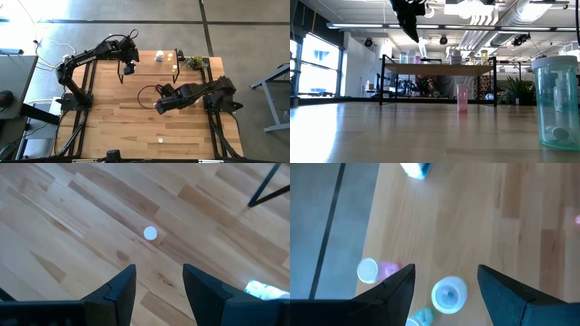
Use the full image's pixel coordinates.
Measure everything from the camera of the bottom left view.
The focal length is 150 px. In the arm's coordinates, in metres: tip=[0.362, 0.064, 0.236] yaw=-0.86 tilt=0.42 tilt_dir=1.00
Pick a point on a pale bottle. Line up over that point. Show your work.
Pale bottle: pixel (265, 290)
Spot straight below the gripper: (165, 257)
Offset right in the image: about 0.193 m
Offset up in the image: about -0.061 m
Image right, in the arm's axes = (cos(yaw), sin(yaw)) = (cos(-0.86), sin(-0.86)) = (0.652, -0.758)
Image up, in the arm's axes = (-sin(yaw), cos(yaw)) = (0.758, 0.652)
Move = offset right * image right + offset up * image up = 0.193 * (0.652, -0.758) + (-0.061) * (0.758, 0.652) = (0.080, -0.186) m
New position = tip + move = (0.362, 0.064) + (0.080, -0.186) = (0.442, -0.122) m
Distance to move = sqrt(0.080^2 + (-0.186)^2) = 0.202 m
Lined up already (within 0.02 m)? 0.202 >= 0.02, so no
